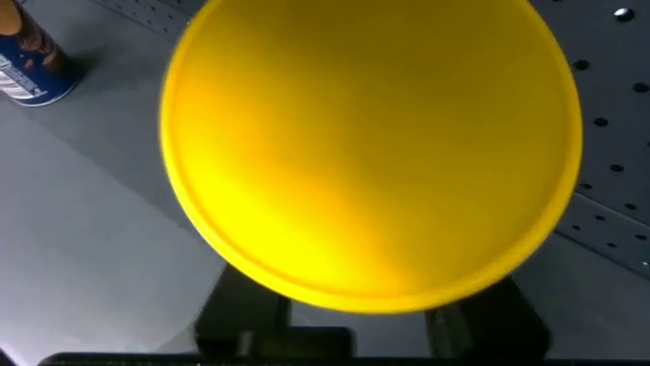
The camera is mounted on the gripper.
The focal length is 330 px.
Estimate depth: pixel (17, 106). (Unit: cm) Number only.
31.6
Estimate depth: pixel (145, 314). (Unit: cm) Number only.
22.0
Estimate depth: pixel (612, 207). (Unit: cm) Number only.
17.5
